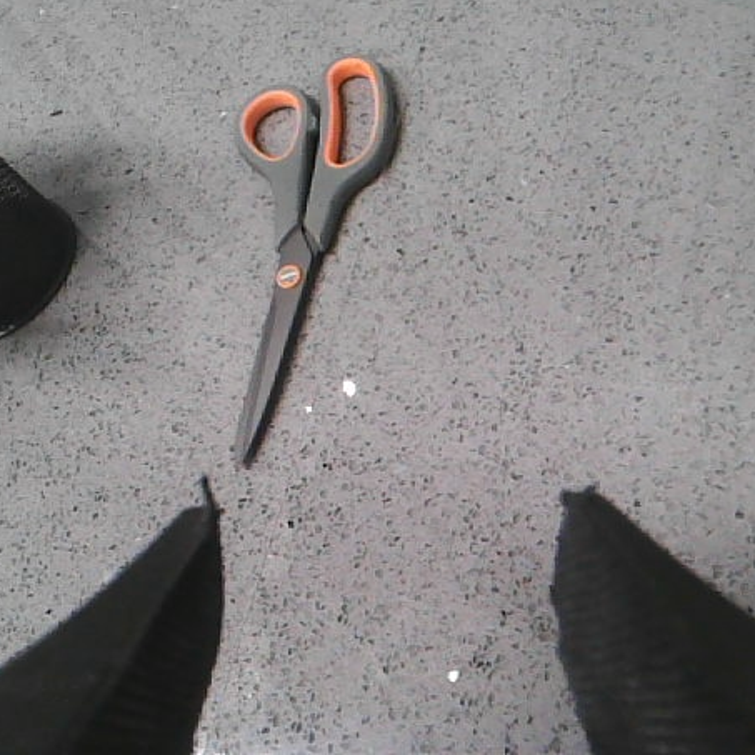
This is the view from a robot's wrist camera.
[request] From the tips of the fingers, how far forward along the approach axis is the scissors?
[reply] 0.261 m
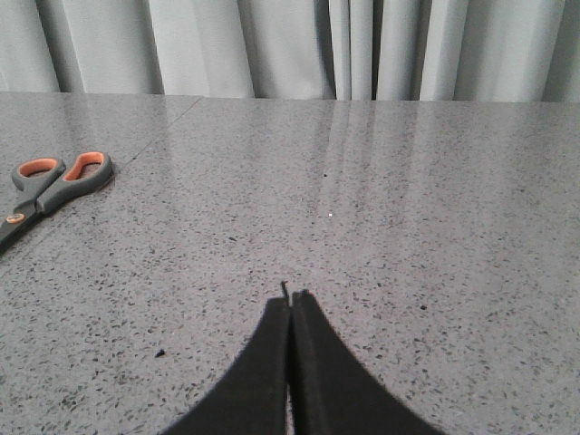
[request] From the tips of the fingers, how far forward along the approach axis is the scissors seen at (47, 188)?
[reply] 0.233 m
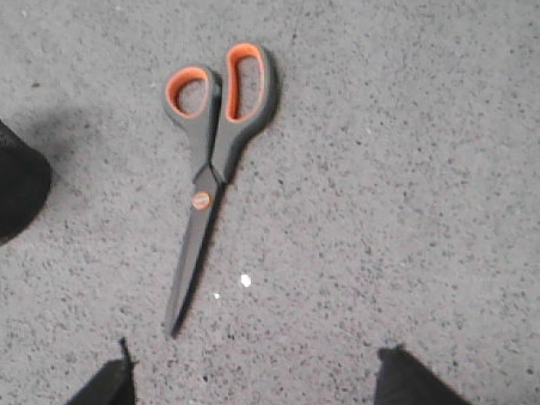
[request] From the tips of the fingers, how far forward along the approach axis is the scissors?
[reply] 0.260 m
